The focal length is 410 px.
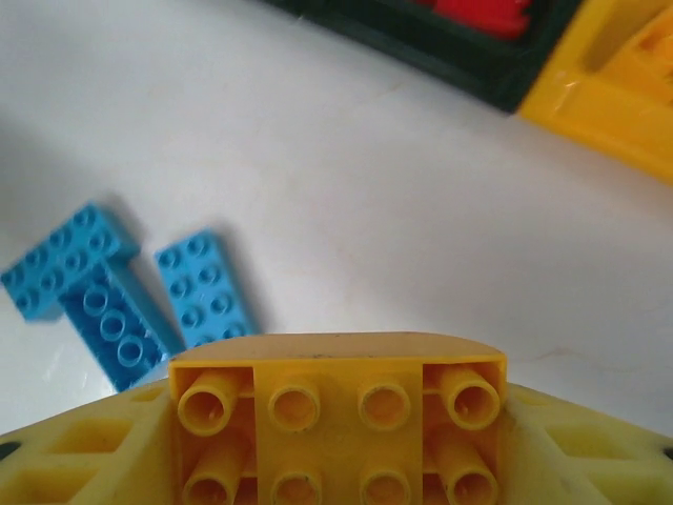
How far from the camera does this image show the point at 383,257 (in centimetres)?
21.7

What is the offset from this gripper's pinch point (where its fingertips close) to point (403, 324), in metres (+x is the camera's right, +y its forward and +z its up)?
(0.034, 0.117, -0.003)

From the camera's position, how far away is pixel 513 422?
0.07 m

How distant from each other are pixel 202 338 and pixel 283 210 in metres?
0.08

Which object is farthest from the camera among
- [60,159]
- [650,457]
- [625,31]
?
[60,159]

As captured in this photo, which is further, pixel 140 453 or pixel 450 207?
pixel 450 207

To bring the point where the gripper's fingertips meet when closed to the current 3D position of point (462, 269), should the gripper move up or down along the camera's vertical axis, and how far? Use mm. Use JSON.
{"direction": "up", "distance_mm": 25}

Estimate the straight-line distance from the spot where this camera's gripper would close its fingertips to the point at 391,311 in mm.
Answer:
122

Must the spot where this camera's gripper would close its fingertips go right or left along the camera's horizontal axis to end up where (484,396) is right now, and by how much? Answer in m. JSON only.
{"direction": "right", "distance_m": 0.026}

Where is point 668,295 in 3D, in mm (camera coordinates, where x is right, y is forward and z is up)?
(164, 201, -21)

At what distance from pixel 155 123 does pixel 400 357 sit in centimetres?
22.6

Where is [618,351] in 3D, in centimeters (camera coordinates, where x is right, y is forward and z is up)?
(13.9, 19.9, -4.8)

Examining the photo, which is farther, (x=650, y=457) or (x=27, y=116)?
(x=27, y=116)

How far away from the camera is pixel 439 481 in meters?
0.08

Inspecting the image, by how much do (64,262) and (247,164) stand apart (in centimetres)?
10.7

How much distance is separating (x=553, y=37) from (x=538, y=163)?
0.07m

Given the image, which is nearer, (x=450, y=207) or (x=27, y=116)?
(x=450, y=207)

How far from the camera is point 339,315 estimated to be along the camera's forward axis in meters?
0.21

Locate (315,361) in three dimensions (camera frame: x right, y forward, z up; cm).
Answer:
(-0.3, 7.3, -1.9)

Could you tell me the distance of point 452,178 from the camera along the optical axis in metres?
0.22

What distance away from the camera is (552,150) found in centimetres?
21.7

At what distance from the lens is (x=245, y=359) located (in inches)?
2.94

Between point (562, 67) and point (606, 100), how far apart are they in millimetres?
24

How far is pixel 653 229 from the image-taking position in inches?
8.13

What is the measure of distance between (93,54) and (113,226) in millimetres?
119

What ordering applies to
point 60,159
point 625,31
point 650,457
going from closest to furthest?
point 650,457 → point 625,31 → point 60,159

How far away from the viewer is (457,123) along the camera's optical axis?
0.737ft
